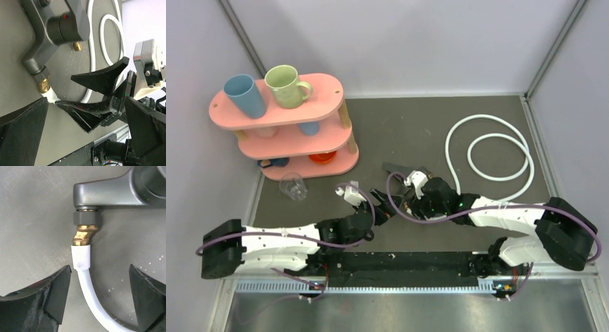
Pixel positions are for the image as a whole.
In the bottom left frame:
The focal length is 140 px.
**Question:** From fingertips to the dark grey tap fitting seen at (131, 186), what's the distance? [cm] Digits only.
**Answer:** 9.0

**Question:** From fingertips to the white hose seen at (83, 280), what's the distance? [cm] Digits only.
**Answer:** 3.2

